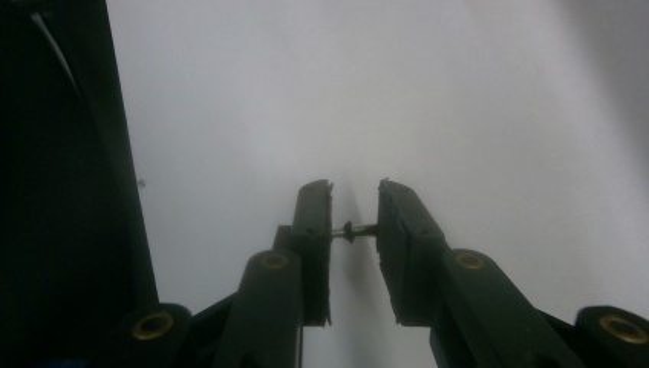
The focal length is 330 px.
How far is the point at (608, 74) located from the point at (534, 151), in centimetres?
5.1 centimetres
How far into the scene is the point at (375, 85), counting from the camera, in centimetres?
14.3 centimetres
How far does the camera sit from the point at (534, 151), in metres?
0.137 metres
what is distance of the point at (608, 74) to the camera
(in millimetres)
144 millimetres
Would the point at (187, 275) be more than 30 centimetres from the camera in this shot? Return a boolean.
False
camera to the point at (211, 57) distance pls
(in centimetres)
14.5 centimetres
